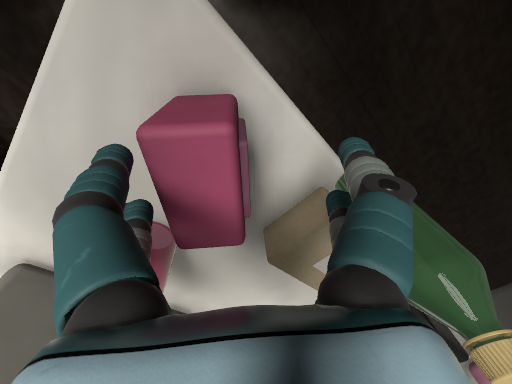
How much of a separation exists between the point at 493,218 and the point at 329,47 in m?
1.689

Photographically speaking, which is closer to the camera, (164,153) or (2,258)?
(164,153)

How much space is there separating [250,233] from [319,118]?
0.823m

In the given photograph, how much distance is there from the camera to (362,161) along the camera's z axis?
0.091 m

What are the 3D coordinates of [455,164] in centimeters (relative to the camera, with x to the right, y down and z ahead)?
(110.2, -15.2, 112.6)

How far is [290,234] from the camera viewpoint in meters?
0.208

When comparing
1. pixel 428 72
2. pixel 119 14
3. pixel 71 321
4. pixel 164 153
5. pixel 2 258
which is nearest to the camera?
pixel 71 321

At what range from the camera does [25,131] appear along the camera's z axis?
0.542 feet

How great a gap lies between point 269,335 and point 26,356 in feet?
1.069

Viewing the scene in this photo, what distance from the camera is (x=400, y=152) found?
1055mm

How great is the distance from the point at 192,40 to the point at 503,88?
1420mm

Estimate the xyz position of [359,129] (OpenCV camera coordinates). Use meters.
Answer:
(0.490, -0.296, 0.965)

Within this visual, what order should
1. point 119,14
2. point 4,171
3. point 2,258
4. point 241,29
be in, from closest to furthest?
point 119,14 < point 4,171 < point 2,258 < point 241,29

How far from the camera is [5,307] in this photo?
0.707ft

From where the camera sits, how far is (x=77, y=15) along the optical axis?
0.128 metres

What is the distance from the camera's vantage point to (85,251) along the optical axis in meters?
0.049

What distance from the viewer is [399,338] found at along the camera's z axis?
31mm

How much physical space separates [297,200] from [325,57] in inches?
31.40

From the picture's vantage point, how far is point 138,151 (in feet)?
0.597

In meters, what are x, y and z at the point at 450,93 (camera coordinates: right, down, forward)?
(0.859, -0.435, 0.900)

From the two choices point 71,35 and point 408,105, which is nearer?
point 71,35

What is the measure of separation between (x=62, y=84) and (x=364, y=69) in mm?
977

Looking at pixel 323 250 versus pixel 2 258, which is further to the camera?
pixel 2 258
